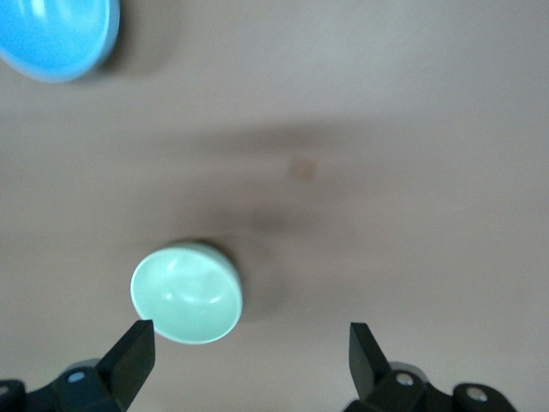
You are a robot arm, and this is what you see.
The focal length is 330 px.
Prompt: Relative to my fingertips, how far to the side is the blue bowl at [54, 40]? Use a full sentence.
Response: The left/right displacement of the blue bowl at [54, 40] relative to the tool tip is 0.209 meters left.

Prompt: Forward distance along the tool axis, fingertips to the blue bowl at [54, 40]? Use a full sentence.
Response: The approach-axis offset between the TCP and the blue bowl at [54, 40] is 0.191 meters.

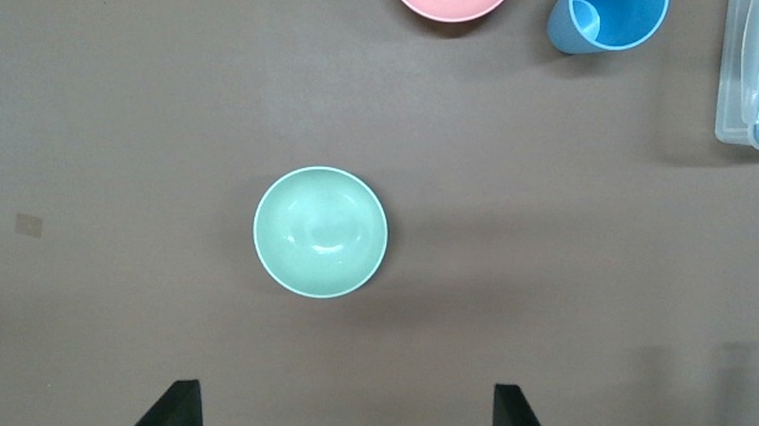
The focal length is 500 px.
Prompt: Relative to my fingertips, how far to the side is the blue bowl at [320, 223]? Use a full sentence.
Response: The left/right displacement of the blue bowl at [320, 223] relative to the tool tip is 0.056 meters left.

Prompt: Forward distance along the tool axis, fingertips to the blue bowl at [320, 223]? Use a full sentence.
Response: The approach-axis offset between the TCP and the blue bowl at [320, 223] is 0.387 meters.

